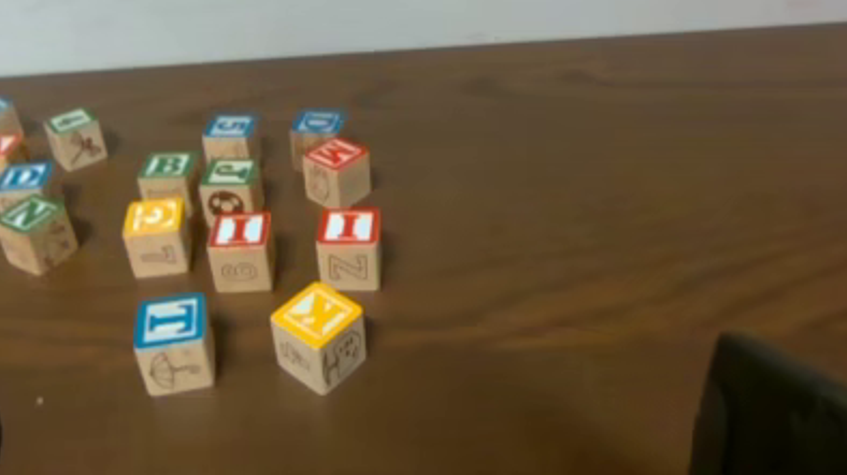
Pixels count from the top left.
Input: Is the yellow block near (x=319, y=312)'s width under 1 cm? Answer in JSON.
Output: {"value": false}
